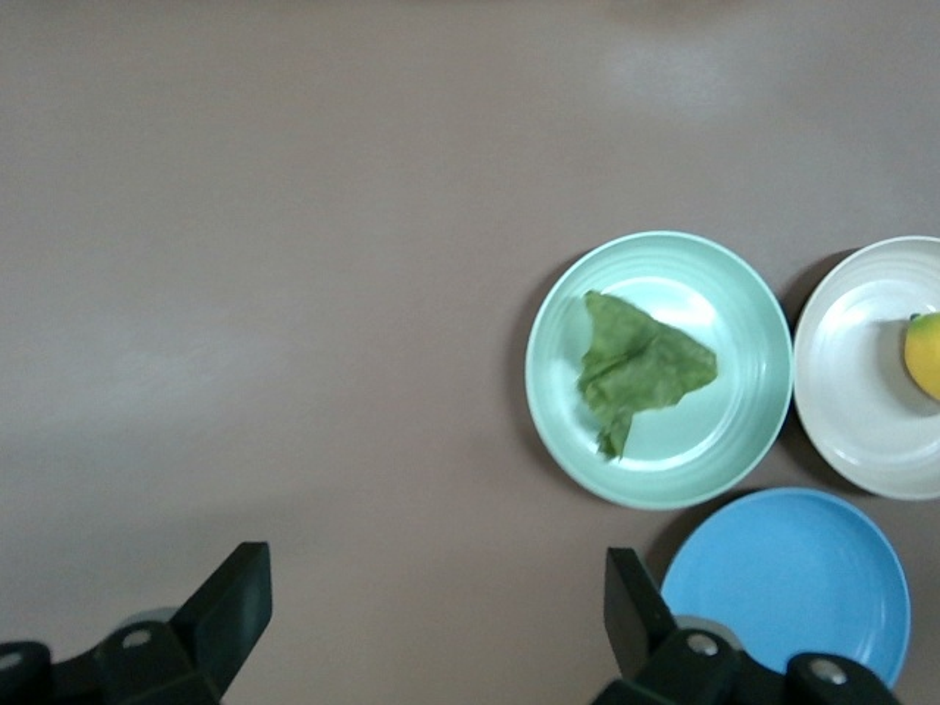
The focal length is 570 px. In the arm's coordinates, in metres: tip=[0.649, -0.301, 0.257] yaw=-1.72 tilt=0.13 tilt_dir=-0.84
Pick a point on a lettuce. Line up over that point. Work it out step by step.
Lettuce: at (639, 367)
Spot straight below the gripper: (432, 449)
Error right in the image ≈ 0.147 m
Error up in the image ≈ 0.058 m
Image right, in the arm's axes = (cos(yaw), sin(yaw)) = (cos(-1.72), sin(-1.72)) = (-0.149, -0.989)
Image up, in the arm's axes = (-sin(yaw), cos(yaw)) = (0.989, -0.149)
Move = error right · image right + error up · image up = 0.147 · (-0.149, -0.989) + 0.058 · (0.989, -0.149) = (0.035, -0.154) m
Goal = tip + move = (0.649, -0.301) + (0.035, -0.154) = (0.684, -0.455) m
Length of the move = √(0.035² + (-0.154)²) = 0.158 m
Already lined up (within 0.02 m)? 0.158 ≥ 0.02, so no
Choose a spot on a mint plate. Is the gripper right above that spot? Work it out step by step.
Mint plate: at (735, 435)
Spot straight below the gripper: (432, 449)
Error right in the image ≈ 0.223 m
Error up in the image ≈ 0.005 m
Image right, in the arm's axes = (cos(yaw), sin(yaw)) = (cos(-1.72), sin(-1.72)) = (-0.149, -0.989)
Image up, in the arm's axes = (-sin(yaw), cos(yaw)) = (0.989, -0.149)
Move = error right · image right + error up · image up = 0.223 · (-0.149, -0.989) + 0.005 · (0.989, -0.149) = (-0.028, -0.221) m
Goal = tip + move = (0.649, -0.301) + (-0.028, -0.221) = (0.621, -0.522) m
Length of the move = √((-0.028)² + (-0.221)²) = 0.223 m
Lined up (within 0.02 m)? 0.223 ≥ 0.02, so no
